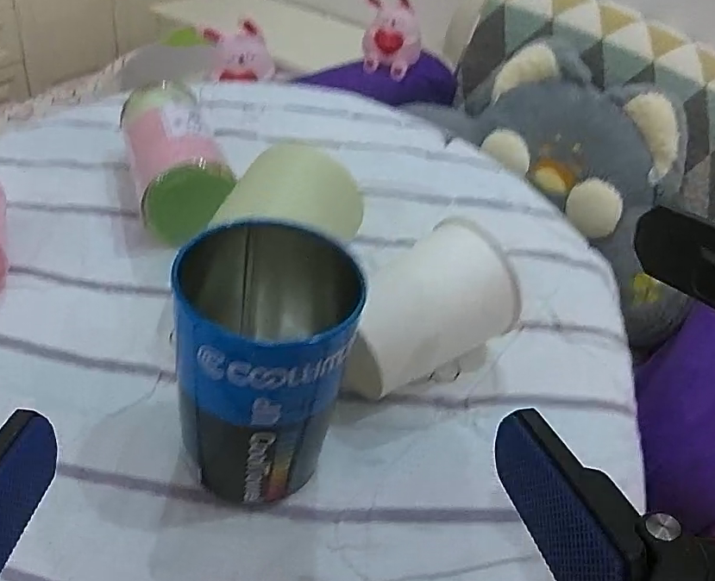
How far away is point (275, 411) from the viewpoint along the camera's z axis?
17.1 cm

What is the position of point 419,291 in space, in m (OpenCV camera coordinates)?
(0.029, 0.001, 0.251)

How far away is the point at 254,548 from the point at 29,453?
0.453 feet

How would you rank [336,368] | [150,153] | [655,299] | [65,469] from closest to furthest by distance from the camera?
[336,368] < [65,469] < [150,153] < [655,299]

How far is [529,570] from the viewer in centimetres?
20.6

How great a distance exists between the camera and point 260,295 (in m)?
0.215

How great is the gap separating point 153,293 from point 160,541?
0.154 m

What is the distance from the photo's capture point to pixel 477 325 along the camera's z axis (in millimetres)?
261

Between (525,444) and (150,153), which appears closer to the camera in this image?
(525,444)

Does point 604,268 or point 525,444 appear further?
point 604,268

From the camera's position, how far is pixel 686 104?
0.769 meters

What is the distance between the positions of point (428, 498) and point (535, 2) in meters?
1.013

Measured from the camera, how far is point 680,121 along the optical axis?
74.1 centimetres

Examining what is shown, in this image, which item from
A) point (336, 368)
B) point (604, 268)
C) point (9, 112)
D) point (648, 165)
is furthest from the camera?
point (9, 112)

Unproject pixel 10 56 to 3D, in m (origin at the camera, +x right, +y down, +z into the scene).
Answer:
(-1.217, -0.842, 1.474)

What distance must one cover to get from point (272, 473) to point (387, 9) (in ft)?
3.013

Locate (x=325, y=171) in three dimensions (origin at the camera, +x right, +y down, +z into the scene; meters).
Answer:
(-0.017, -0.066, 0.292)

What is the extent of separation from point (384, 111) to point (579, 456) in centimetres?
37.5

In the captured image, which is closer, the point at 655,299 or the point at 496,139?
the point at 655,299

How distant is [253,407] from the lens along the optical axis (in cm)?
16.8

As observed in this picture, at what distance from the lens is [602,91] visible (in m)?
0.806

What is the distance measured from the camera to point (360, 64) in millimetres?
940

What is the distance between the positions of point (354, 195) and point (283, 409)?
0.165 metres
